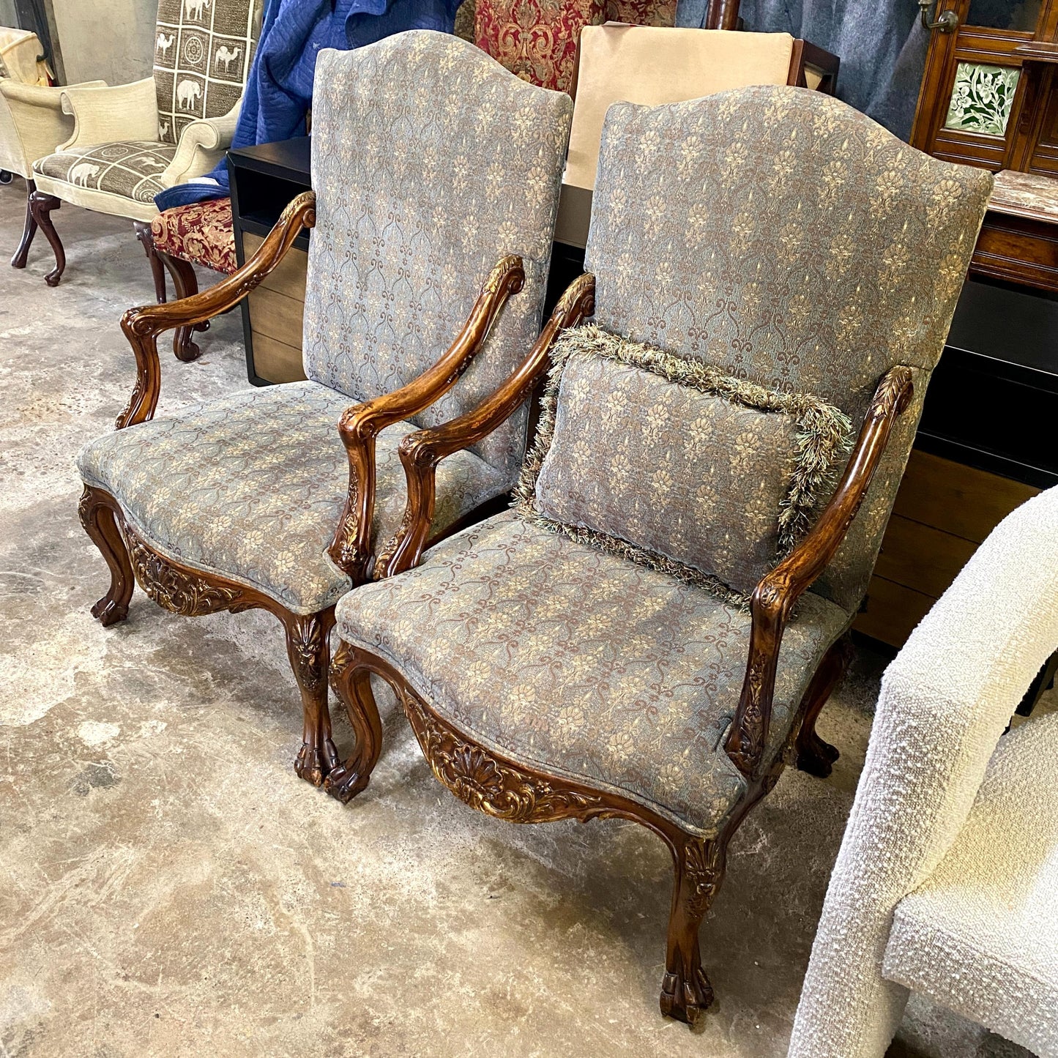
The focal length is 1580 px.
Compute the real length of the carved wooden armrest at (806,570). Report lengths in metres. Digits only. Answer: 0.57
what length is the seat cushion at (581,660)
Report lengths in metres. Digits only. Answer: 0.64
